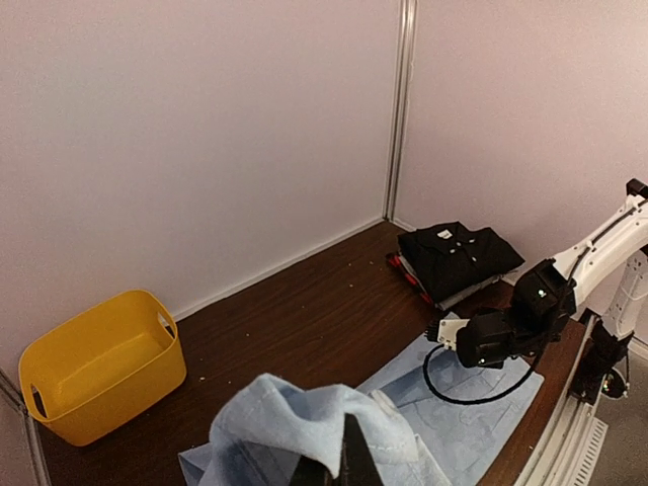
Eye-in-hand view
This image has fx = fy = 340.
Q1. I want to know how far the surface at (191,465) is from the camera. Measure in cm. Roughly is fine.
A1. 42 centimeters

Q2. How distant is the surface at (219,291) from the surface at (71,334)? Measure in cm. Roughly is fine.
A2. 37 centimeters

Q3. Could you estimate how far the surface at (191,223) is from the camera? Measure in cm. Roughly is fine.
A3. 67 centimeters

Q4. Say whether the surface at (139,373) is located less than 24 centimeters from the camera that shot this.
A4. no

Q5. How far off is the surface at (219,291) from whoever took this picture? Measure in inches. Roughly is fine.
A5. 31 inches

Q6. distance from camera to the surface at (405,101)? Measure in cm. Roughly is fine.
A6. 93 centimeters

